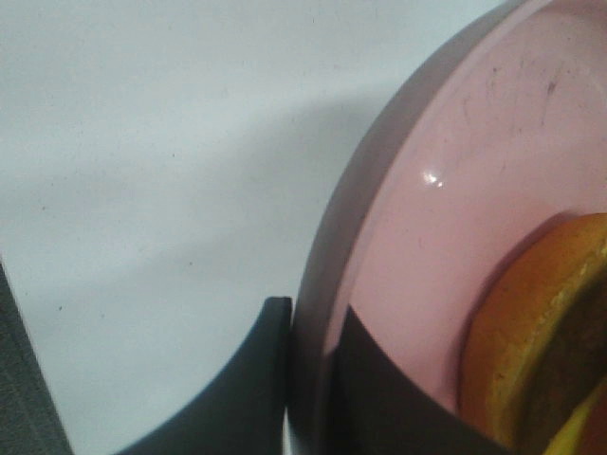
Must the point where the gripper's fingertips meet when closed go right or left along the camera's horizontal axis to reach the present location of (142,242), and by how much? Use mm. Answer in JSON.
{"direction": "left", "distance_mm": 82}

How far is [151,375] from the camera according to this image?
263 millimetres

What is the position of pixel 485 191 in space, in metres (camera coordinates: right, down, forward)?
(0.051, -0.005, 0.134)

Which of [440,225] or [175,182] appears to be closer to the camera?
[440,225]

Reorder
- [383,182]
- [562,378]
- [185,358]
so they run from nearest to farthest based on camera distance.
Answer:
[383,182], [562,378], [185,358]

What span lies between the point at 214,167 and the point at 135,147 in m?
0.043

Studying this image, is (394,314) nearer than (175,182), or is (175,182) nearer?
(394,314)

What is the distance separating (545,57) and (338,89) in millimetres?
169

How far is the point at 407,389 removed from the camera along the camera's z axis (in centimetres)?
7.6

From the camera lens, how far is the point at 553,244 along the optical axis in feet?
0.457

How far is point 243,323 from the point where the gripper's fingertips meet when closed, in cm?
17.9

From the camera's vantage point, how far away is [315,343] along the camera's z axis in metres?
0.089

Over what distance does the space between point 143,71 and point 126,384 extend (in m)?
0.163

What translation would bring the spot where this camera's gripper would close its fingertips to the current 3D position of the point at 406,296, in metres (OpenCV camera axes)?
(0.028, -0.008, 0.007)

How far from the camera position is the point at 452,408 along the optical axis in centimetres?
14.4

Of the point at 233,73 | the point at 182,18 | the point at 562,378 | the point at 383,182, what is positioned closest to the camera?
the point at 383,182

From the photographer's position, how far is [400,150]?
0.084 m

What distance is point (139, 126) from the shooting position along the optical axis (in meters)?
0.227

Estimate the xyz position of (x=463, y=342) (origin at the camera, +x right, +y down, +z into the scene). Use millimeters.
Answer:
(48, 40, 142)

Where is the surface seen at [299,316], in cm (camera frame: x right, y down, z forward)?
(-0.1, 2.1, 9.4)

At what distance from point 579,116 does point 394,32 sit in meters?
0.183

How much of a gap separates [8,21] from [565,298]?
0.219 m

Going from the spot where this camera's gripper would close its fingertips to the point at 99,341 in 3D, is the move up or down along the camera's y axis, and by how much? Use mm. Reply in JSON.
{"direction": "down", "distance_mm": 36}

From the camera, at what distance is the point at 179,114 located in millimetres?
236

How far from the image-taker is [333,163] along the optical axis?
301 millimetres

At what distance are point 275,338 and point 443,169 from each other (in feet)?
0.213

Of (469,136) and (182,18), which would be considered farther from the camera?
(182,18)
